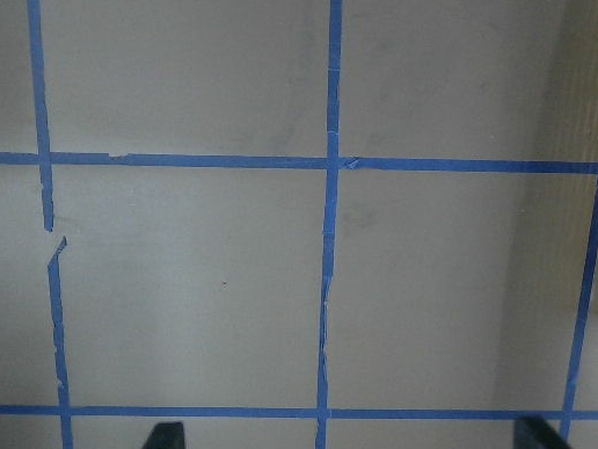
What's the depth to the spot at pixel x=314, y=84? 44.8 cm.
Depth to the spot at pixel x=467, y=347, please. 49.5 cm.
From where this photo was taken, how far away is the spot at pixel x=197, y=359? 49.5 cm.
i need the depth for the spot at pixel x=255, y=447 51.4 cm.
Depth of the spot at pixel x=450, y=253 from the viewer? 47.7 cm.
